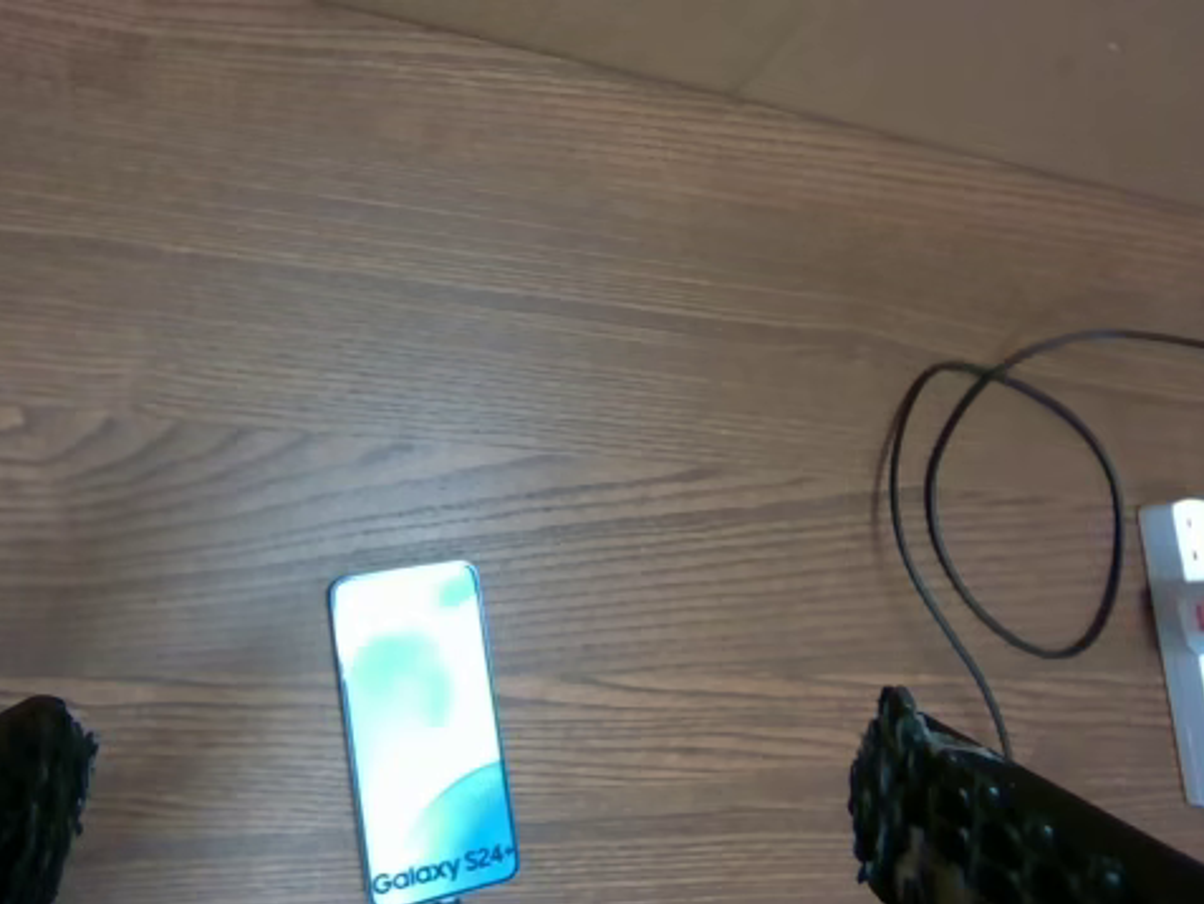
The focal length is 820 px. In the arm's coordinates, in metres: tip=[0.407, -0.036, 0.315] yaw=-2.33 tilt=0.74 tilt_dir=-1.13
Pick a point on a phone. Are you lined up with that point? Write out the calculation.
Phone: pixel (410, 609)
Where the gripper would land if lowered vertically: (268, 664)
Gap right in the image ≈ 0.067 m
Gap up in the image ≈ 0.027 m
Image right, in the arm's axes = (cos(yaw), sin(yaw)) = (cos(-2.33), sin(-2.33)) = (-0.688, -0.725)
Image up, in the arm's axes = (-sin(yaw), cos(yaw)) = (0.725, -0.688)
Move = gap right * image right + gap up * image up = 0.067 * (-0.688, -0.725) + 0.027 * (0.725, -0.688) = (-0.027, -0.067) m
Goal = tip + move = (0.407, -0.036) + (-0.027, -0.067) = (0.380, -0.103) m
Length of the move = sqrt((-0.027)^2 + (-0.067)^2) = 0.072 m
Lined up (within 0.02 m)? 0.072 >= 0.02, so no
